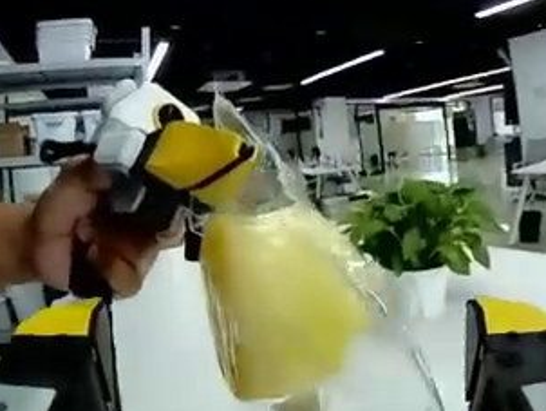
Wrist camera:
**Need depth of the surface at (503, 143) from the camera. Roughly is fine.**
The camera is separated from the surface at (503, 143) by 5.0 m.

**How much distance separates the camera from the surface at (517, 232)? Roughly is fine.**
The surface at (517, 232) is at a depth of 3.2 m.

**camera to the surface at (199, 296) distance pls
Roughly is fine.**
Relative to the camera, the surface at (199, 296) sits at a depth of 1.1 m.

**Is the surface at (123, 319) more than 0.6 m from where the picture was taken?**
yes

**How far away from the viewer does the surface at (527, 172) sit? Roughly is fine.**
The estimated depth of the surface at (527, 172) from the camera is 2.8 m.

